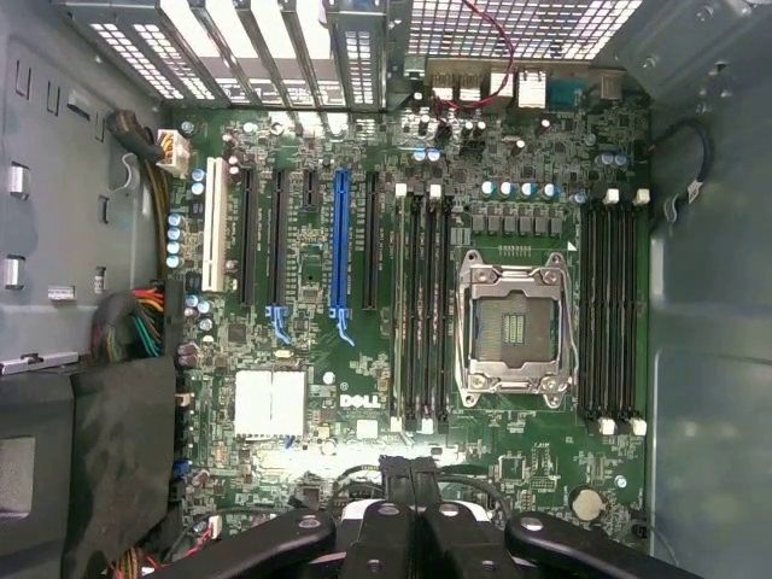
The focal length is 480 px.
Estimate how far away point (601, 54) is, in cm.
27.8
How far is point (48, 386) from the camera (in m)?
0.191
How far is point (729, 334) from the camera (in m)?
0.246
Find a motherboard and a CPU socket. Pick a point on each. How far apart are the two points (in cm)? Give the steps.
Motherboard: at (416, 284), depth ~ 31.5 cm
CPU socket: at (515, 346), depth ~ 31.3 cm
Difference across the image ~ 7.7 cm
Depth difference = 31.5 - 31.3 = 0.2 cm
Straight-line distance = sqrt(difference across the image**2 + depth difference**2) = sqrt(7.7**2 + 0.2**2) = 7.7 cm
